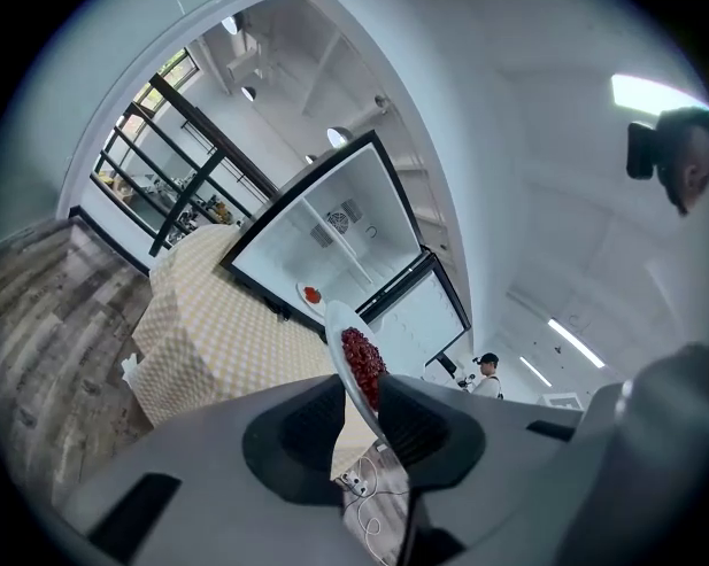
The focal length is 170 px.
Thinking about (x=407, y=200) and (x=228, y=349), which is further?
(x=407, y=200)

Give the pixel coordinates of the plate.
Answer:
(337, 335)

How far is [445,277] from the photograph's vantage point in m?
0.573

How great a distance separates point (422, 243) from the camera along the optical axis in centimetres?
55.9

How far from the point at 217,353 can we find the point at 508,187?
3047 millimetres

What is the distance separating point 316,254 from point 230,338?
0.440m

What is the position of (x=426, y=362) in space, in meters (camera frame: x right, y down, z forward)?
(0.312, 0.343, 0.674)

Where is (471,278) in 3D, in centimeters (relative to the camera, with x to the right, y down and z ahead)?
(174.6, -7.5, 229.2)

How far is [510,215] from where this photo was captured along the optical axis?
1965mm

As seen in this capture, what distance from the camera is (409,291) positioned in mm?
559

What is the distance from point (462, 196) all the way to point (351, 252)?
67.16 inches

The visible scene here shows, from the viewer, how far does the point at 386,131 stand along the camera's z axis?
2.801m

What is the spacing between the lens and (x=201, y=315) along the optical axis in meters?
0.253

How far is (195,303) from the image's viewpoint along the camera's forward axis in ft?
0.844

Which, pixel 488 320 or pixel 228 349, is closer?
pixel 228 349

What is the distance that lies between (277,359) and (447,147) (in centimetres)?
188.2

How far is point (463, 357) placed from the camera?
4594 mm

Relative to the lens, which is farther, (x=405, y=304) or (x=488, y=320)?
(x=488, y=320)
